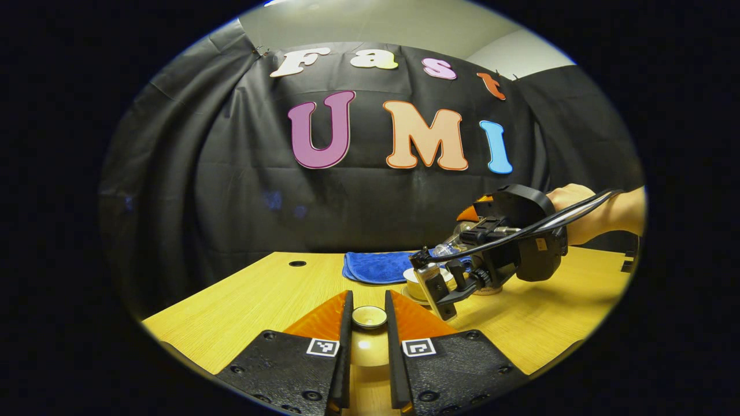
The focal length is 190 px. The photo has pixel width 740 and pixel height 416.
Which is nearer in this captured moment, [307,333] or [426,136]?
[307,333]

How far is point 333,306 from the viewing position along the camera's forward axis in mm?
133

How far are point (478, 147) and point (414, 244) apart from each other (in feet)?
1.807

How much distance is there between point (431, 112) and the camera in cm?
63.2

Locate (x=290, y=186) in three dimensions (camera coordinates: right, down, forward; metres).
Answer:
(-0.277, -0.106, 0.613)

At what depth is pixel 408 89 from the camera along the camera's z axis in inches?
24.62

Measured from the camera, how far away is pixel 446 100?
639 millimetres

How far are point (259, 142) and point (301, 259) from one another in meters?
0.534

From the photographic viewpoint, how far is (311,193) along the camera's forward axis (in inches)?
24.56

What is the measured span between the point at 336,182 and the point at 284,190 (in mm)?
194

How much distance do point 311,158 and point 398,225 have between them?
410mm

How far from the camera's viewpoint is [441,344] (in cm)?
6.7

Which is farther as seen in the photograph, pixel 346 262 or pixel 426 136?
pixel 426 136

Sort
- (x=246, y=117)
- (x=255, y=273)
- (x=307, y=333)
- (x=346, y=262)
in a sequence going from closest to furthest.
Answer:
(x=307, y=333)
(x=255, y=273)
(x=346, y=262)
(x=246, y=117)

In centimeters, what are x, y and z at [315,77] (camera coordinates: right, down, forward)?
(-23.6, -69.6, 59.7)

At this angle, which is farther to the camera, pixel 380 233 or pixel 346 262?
pixel 380 233

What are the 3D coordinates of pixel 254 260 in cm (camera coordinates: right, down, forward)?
(-43.8, 21.2, 59.2)

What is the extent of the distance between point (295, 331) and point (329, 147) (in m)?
0.629

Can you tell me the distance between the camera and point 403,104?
2.032 feet

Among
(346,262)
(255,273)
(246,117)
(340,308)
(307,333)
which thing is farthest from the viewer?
(246,117)

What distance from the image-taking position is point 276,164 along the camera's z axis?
60.3 centimetres

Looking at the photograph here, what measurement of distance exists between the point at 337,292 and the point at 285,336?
276 millimetres

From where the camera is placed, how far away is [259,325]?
0.180 metres
